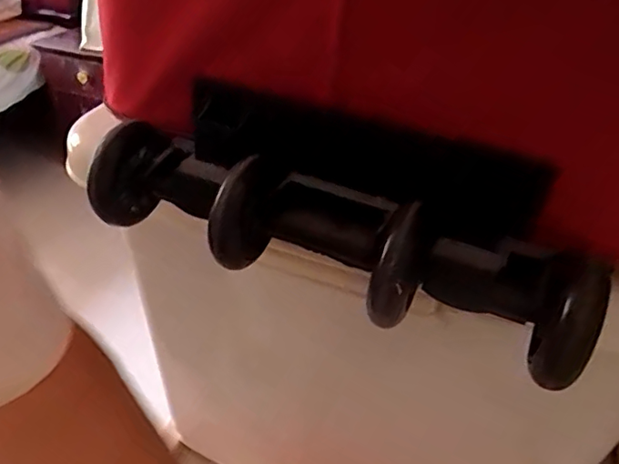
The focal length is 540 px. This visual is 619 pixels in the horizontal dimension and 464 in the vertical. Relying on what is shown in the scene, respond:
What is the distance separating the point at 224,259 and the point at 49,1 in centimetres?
227.1

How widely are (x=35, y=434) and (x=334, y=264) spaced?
0.610 ft

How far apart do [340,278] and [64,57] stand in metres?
1.81

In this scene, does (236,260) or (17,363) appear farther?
(236,260)

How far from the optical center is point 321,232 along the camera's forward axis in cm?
31.7

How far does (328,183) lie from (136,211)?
0.13 meters

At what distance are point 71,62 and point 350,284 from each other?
5.906 feet

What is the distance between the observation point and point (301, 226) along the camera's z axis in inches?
12.61

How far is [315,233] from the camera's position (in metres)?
0.32

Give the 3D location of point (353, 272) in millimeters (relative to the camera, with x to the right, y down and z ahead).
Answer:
(28, 25, 341)

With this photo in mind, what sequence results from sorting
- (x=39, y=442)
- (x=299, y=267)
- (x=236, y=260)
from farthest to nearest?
(x=299, y=267)
(x=236, y=260)
(x=39, y=442)

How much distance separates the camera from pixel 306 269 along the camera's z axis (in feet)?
1.17

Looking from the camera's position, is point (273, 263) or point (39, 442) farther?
point (273, 263)

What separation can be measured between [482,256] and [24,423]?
8.85 inches

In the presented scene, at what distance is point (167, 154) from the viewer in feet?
1.14

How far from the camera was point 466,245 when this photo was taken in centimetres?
28.2

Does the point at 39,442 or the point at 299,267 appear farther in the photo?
the point at 299,267

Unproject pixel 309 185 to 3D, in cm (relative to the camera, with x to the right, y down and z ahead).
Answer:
(0.0, -2.8, 32.1)

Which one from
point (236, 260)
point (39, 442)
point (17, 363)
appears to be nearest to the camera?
point (17, 363)

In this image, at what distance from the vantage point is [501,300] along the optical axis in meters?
0.28

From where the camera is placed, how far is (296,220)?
322 mm

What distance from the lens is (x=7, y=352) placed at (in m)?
0.21

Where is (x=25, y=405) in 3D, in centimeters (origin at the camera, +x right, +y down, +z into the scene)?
(-12.1, 7.4, 22.8)
